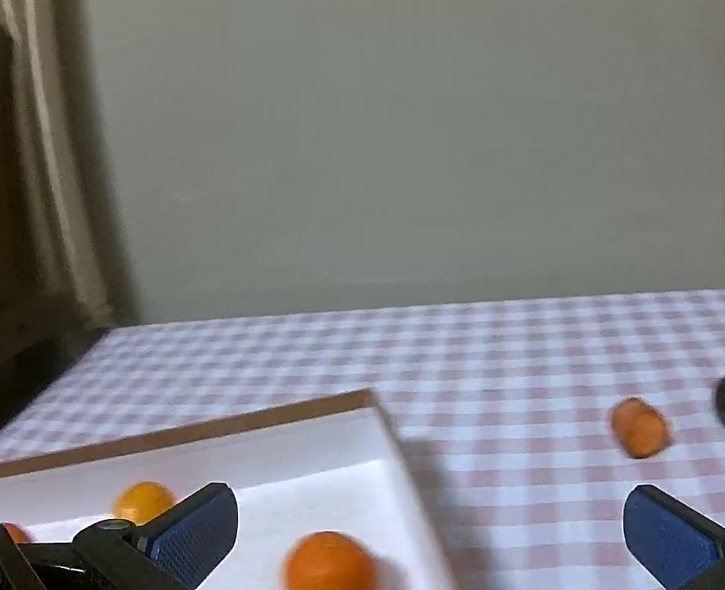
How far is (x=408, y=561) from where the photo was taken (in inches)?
9.33

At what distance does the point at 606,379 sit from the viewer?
1.185ft

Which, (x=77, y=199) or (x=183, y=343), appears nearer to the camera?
(x=183, y=343)

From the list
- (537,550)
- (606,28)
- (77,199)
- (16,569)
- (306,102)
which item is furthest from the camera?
(77,199)

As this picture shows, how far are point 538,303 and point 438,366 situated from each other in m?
0.136

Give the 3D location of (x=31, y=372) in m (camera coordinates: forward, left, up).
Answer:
(0.551, 0.353, -0.074)

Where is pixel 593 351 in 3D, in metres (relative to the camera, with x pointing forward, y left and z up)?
(0.404, -0.167, -0.040)

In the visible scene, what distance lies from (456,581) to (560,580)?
6.8 cm

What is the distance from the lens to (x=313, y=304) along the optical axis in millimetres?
622

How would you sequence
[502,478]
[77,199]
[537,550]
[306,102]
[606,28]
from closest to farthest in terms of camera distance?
1. [537,550]
2. [502,478]
3. [606,28]
4. [306,102]
5. [77,199]

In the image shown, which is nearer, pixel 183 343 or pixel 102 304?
pixel 183 343

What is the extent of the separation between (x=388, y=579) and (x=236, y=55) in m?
0.510

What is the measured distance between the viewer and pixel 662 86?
1.503 feet

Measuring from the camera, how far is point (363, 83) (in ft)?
1.753

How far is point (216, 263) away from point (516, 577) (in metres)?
0.500

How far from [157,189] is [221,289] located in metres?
0.136

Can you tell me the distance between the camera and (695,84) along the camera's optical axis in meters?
0.448

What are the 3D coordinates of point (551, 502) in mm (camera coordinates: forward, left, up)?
(260, -90, -99)

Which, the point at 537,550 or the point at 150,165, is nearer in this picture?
the point at 537,550

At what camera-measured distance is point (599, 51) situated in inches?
18.34

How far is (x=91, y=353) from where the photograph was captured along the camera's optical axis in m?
0.576

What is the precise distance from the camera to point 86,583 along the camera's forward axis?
82 mm

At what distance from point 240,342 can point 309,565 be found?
0.343 metres
